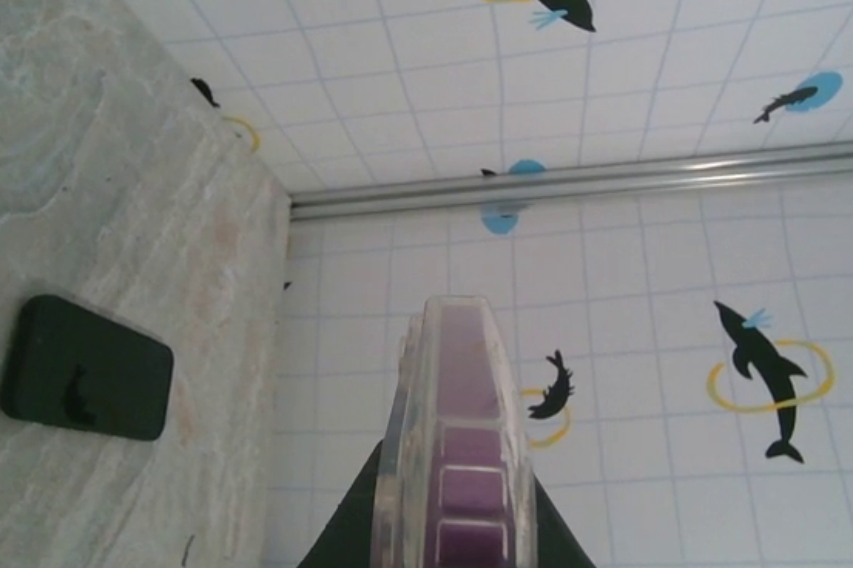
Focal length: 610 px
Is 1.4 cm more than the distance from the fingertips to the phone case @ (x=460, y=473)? no
